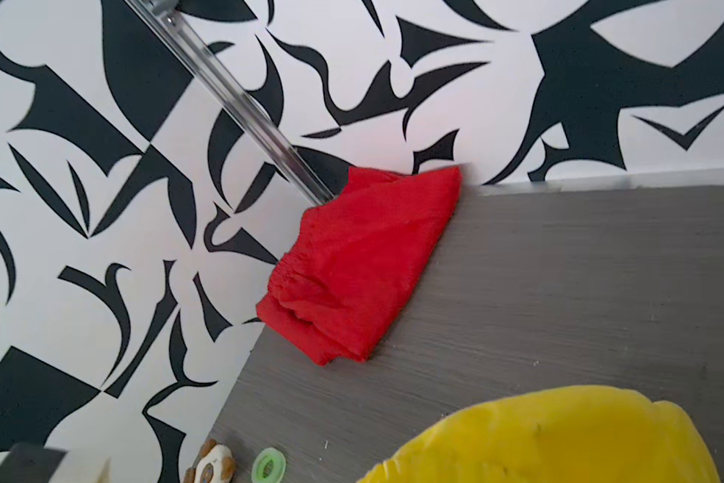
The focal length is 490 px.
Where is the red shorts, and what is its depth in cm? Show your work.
Pixel: (360, 267)
Edges: (305, 353), (400, 175)
Apparent size = sqrt((400 - 305)^2 + (353 - 175)^2) = 202 px
Physical size: about 27.6 cm
Distance from the camera = focal length * physical size / apparent size = 490 * 27.6 / 202 = 67.0 cm
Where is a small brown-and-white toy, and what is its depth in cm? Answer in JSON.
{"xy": [214, 473], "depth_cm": 67.0}
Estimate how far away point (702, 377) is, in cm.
41.2
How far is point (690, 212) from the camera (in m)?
0.488
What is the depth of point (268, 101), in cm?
80.0
